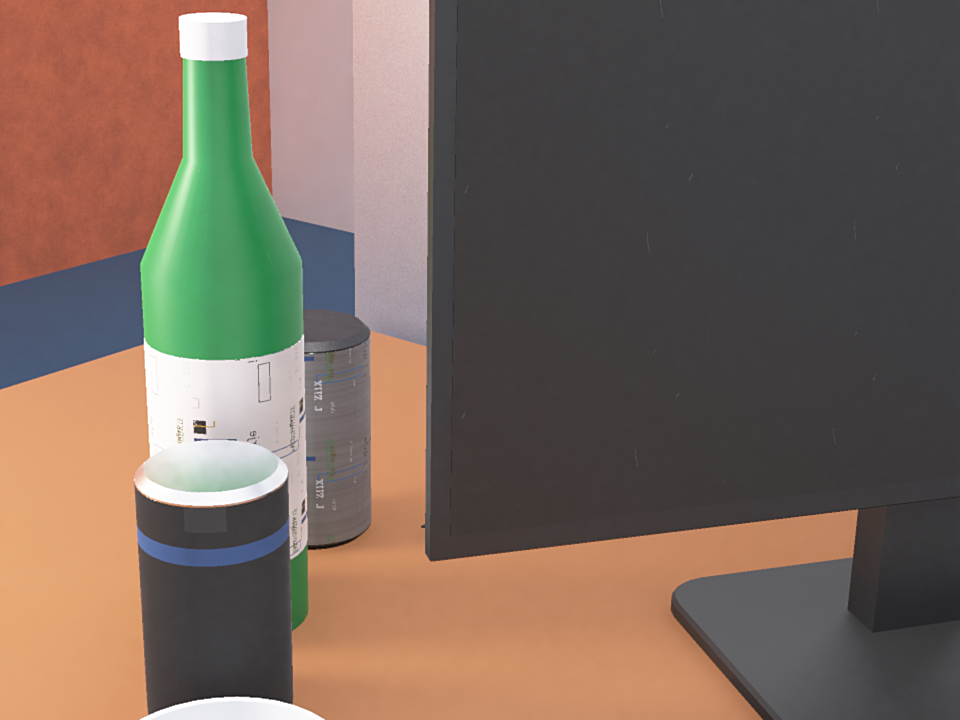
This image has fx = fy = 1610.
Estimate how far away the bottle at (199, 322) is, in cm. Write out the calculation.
True size ≈ 7.4 cm
Endpoints: (144, 324), (302, 320)
Size in the image = √((302 - 144)² + (324 - 320)²) = 158 px
Depth = focal length · true size / size in the image = 1610 · 7.4 / 158 = 75.4 cm
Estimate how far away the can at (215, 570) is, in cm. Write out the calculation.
True size ≈ 11.3 cm
Endpoints: (208, 440), (223, 697)
Size in the image = √((223 - 208)² + (697 - 440)²) = 257 px
Depth = focal length · true size / size in the image = 1610 · 11.3 / 257 = 70.8 cm
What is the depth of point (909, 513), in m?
0.778
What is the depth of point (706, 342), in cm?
70.2
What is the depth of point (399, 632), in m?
0.808
